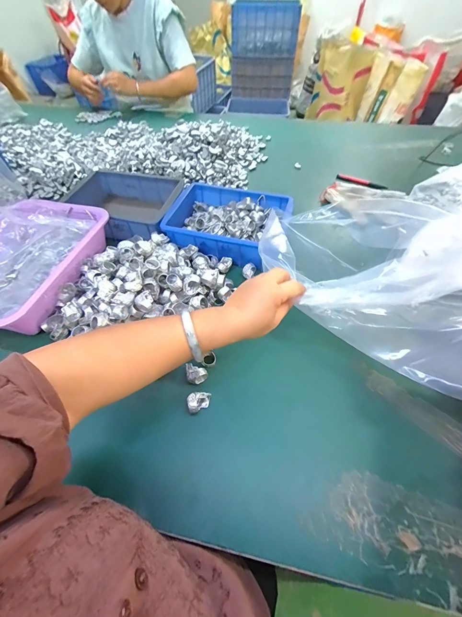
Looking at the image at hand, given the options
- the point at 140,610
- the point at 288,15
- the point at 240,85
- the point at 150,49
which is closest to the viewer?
the point at 140,610

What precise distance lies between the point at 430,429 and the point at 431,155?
0.815 m

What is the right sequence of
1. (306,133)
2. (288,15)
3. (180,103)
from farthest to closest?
(288,15) → (180,103) → (306,133)

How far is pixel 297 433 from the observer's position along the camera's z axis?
370mm

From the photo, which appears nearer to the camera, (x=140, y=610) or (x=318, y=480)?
(x=140, y=610)

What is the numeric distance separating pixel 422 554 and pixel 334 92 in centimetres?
246.8

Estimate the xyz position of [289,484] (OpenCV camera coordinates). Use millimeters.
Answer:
(72, 217, 332)

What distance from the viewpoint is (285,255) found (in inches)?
15.72

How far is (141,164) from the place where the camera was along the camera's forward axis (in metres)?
0.727

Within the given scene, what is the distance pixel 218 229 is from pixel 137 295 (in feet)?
0.742

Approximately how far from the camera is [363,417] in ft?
1.222

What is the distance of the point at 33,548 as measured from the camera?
172 mm

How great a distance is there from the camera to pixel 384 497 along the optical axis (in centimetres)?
32.0

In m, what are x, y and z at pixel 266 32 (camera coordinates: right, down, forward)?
(0.262, -2.022, 1.965)

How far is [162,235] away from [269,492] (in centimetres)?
46.7

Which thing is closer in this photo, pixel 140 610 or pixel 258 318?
pixel 140 610

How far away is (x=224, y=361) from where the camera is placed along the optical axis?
1.396 feet

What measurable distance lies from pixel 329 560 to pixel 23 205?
774 mm

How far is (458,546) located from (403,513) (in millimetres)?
56

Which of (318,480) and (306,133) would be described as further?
(306,133)

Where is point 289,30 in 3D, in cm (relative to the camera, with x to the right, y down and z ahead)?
(42.5, -202.7, 195.6)

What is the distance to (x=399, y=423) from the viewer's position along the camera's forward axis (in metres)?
0.368

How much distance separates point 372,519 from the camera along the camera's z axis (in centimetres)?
30.7
